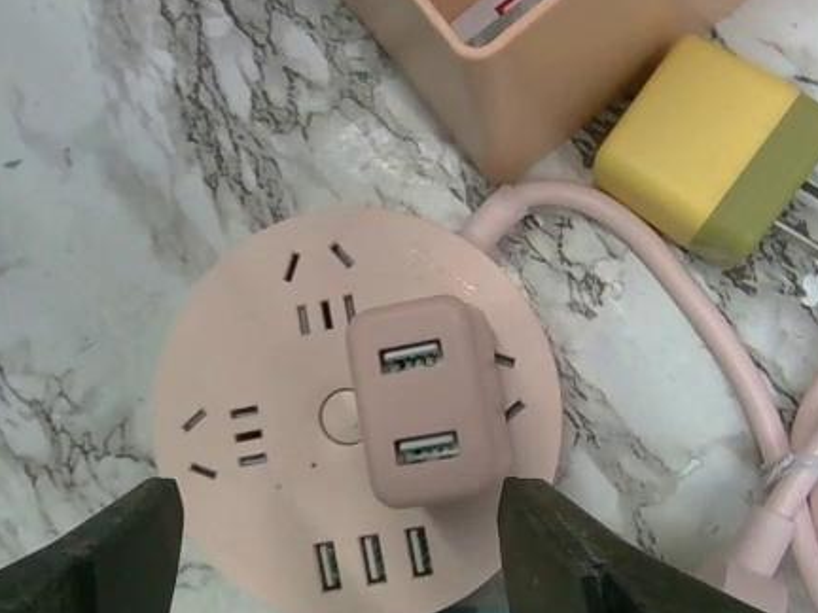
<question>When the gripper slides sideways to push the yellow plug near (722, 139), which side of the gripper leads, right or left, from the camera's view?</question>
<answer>Right</answer>
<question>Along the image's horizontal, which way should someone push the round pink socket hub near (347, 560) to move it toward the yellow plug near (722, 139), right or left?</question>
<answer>Right</answer>
